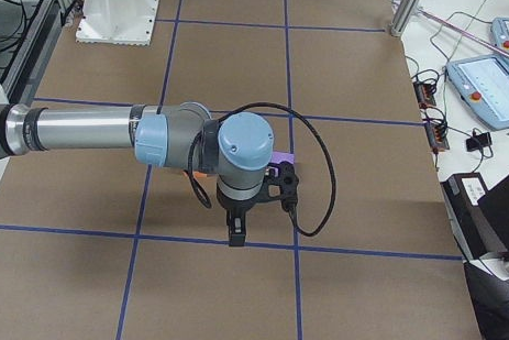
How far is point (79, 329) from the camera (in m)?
0.901
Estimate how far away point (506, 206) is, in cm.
92.4
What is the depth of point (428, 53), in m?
1.534
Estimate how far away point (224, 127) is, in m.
0.552
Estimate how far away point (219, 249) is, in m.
1.001
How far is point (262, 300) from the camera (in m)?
0.933
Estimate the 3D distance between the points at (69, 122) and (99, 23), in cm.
83.3
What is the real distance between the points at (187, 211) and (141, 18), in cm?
75.1
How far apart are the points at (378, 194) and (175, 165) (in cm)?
72.5
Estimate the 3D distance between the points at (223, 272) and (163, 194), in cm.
25.7
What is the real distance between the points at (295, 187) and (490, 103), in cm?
106.0
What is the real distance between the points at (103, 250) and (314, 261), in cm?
51.7
